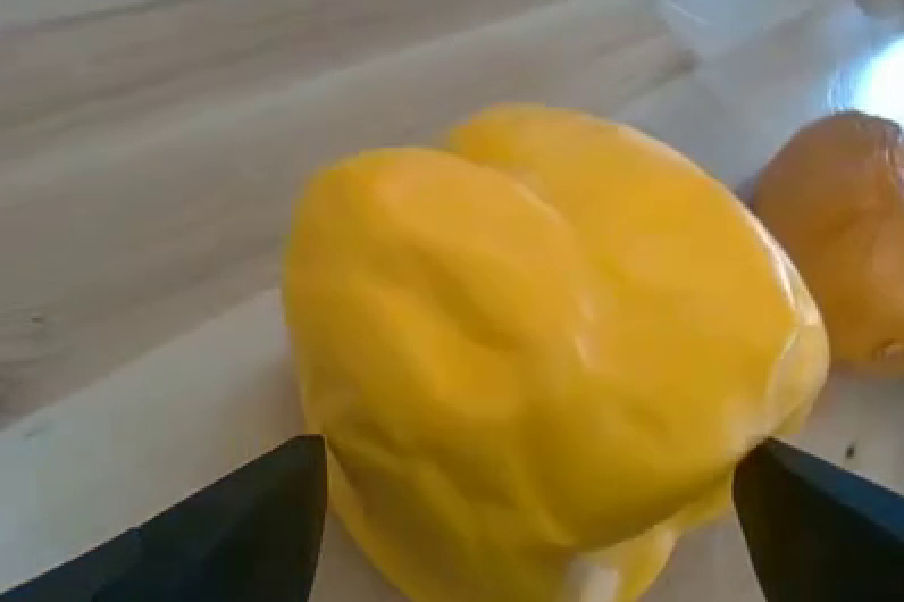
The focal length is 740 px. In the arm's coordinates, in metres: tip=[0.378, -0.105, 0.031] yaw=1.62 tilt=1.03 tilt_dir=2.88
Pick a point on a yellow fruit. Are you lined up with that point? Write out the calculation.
Yellow fruit: at (553, 369)
Going straight down, the gripper lands at: (545, 470)
Error right in the image ≈ -0.013 m
Error up in the image ≈ 0.001 m
Image right, in the arm's axes = (cos(yaw), sin(yaw)) = (cos(1.62), sin(1.62)) = (-0.049, 0.999)
Image up, in the arm's axes = (-sin(yaw), cos(yaw)) = (-0.999, -0.049)
Move = error right × image right + error up × image up = -0.013 × (-0.049, 0.999) + 0.001 × (-0.999, -0.049) = (0.000, -0.013) m
New position = tip + move = (0.378, -0.105) + (0.000, -0.013) = (0.378, -0.118) m
Length of the move = √(0.000² + (-0.013)²) = 0.013 m
Lined up (within 0.02 m)? 0.013 < 0.02, so yes
